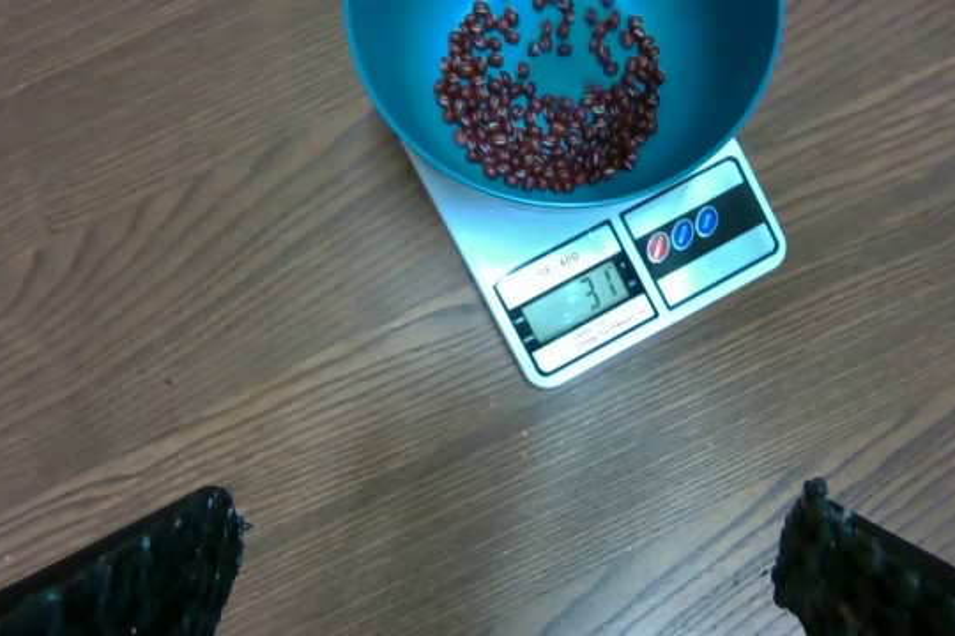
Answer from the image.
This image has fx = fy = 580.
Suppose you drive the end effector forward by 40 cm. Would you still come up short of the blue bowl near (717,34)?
no
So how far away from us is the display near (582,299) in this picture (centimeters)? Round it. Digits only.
29
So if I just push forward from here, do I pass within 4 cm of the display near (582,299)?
no
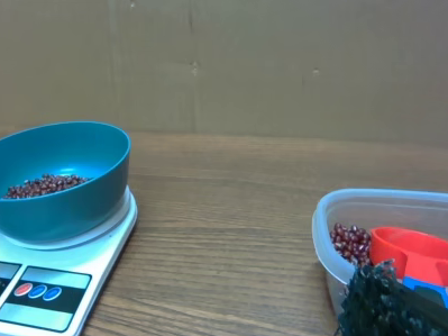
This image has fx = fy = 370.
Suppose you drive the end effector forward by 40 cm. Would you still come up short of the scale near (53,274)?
no
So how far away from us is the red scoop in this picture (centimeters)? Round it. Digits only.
24
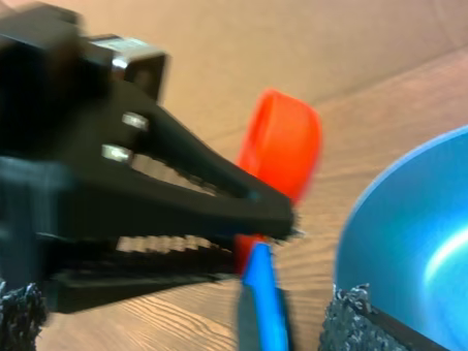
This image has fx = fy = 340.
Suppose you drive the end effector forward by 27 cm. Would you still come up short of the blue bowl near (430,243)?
no
